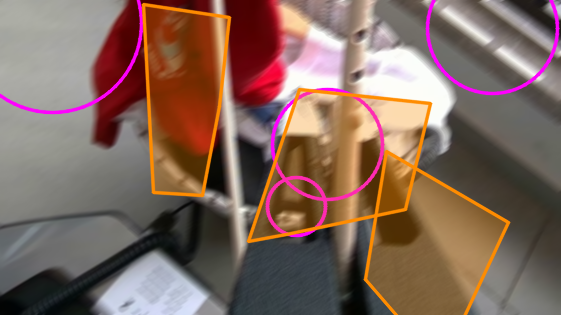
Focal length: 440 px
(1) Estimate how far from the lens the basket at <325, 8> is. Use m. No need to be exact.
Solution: 0.64 m
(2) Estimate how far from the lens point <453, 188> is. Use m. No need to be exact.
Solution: 0.94 m
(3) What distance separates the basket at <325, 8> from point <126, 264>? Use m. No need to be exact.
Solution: 0.45 m
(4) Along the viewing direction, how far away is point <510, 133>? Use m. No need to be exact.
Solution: 0.86 m
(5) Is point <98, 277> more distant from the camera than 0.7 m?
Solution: no
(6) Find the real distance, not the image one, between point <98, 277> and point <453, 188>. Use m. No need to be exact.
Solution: 0.71 m
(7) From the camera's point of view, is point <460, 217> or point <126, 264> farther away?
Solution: point <460, 217>
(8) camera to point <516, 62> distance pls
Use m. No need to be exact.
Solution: 0.73 m
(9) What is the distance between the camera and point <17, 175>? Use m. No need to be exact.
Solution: 0.82 m
